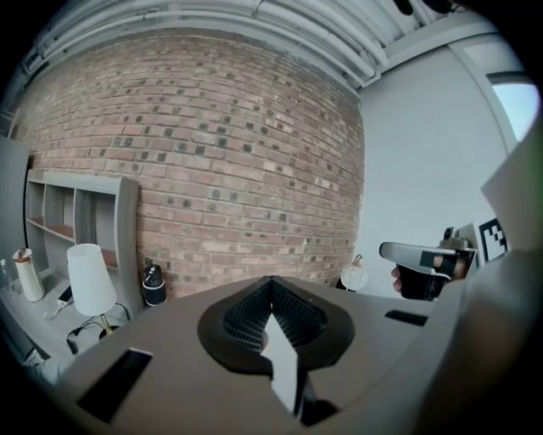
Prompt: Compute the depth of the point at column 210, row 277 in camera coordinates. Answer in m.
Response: approximately 0.540 m

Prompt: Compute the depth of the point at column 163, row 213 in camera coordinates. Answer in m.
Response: approximately 0.448 m

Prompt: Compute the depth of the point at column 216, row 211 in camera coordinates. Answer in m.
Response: approximately 0.532 m

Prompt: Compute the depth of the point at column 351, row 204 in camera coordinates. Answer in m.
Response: approximately 0.853 m

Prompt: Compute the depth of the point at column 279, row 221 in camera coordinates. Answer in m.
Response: approximately 0.646 m

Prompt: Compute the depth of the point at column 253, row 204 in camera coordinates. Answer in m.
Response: approximately 0.588 m

